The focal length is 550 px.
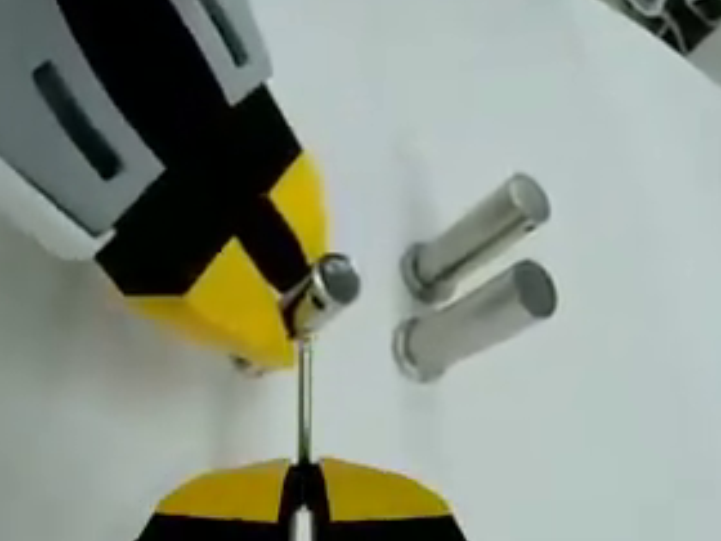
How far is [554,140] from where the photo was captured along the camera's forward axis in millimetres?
327

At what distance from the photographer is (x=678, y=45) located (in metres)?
2.970

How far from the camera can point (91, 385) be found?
5.82 inches

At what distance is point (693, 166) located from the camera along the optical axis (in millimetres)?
448

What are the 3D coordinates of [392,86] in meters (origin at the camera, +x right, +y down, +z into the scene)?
(0.018, -0.095, 0.271)

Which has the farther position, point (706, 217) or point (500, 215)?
point (706, 217)

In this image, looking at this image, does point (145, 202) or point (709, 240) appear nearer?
point (145, 202)

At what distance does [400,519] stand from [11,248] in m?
0.143

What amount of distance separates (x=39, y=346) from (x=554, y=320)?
0.222m

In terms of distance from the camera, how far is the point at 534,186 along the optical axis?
181 mm

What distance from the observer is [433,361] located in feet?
0.636

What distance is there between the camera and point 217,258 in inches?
4.62

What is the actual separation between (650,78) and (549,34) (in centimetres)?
17.2

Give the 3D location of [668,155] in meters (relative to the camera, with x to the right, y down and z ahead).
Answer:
(0.274, -0.093, 0.420)

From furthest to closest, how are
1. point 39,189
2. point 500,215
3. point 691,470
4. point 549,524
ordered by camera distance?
point 691,470 → point 549,524 → point 500,215 → point 39,189

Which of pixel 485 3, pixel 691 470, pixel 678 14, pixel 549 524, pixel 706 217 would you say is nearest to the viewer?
pixel 549 524

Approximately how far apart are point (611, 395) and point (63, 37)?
275 millimetres

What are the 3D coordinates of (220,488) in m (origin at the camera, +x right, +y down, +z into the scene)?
(-0.024, 0.040, 0.092)

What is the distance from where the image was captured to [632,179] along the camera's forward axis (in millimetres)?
362

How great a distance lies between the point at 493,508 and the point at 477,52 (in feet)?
0.881

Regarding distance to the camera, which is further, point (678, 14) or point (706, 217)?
point (678, 14)

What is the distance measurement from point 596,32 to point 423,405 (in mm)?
437

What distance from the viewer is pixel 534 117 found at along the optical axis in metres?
0.327
